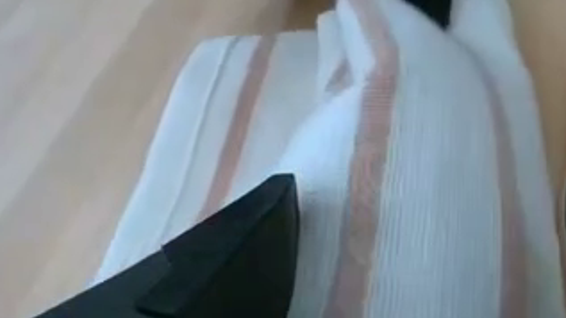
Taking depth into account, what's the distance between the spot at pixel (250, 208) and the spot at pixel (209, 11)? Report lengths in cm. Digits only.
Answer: 23.8
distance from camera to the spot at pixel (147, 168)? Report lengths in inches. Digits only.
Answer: 10.0
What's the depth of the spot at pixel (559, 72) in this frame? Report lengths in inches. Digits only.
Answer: 7.3
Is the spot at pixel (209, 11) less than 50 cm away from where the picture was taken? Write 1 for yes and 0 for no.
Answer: 1
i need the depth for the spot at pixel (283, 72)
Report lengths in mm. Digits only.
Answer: 249
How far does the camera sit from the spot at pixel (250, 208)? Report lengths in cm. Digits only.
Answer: 9.4
